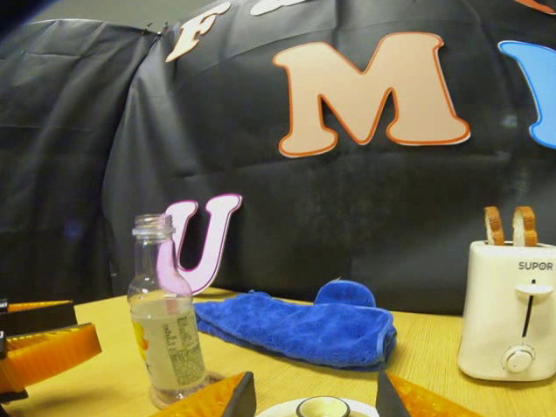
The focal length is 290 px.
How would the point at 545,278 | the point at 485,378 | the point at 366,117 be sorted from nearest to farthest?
the point at 545,278
the point at 485,378
the point at 366,117

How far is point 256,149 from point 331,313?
465 mm

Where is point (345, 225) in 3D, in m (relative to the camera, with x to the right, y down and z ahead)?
(0.138, 0.039, 0.561)

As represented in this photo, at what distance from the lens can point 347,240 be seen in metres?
0.56

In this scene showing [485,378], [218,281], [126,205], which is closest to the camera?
[485,378]

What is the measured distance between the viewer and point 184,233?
0.80m

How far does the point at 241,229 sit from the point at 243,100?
384 millimetres

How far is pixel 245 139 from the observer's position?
688 millimetres

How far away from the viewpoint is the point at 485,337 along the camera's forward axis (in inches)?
7.83

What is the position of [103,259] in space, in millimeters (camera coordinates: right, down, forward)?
(-763, 202, 1034)

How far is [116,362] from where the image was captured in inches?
11.64

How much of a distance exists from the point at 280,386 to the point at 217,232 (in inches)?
19.62

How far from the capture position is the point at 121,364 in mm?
289

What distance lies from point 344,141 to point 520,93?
0.39 metres

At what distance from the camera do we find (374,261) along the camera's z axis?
21.02 inches

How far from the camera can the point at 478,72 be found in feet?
1.31

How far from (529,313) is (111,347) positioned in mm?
564

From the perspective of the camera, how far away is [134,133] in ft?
3.27

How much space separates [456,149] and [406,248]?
0.24 meters

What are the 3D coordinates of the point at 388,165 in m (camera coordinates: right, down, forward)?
(0.206, -0.099, 0.506)

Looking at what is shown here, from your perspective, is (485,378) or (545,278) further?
(485,378)

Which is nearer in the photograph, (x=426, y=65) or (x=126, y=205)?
(x=426, y=65)

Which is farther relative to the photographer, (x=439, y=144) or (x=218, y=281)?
(x=218, y=281)
